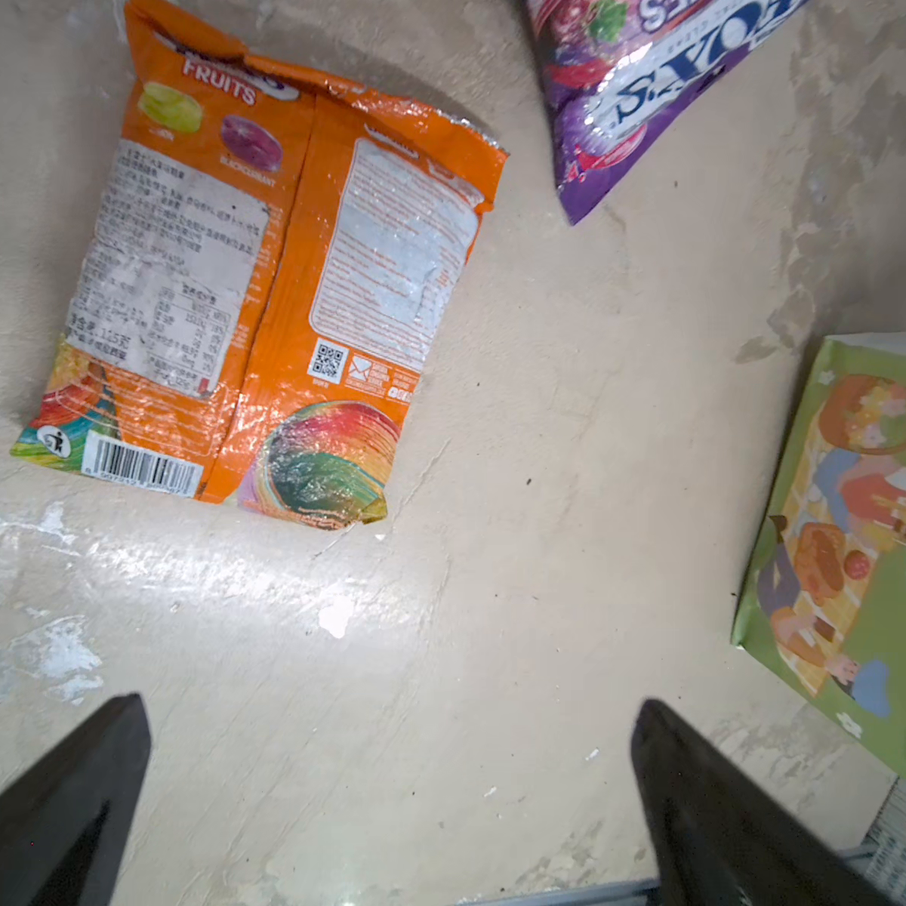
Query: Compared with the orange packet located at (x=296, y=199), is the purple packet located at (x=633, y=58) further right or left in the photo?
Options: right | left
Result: right
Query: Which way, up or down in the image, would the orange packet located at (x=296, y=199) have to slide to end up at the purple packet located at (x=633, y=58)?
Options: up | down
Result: up
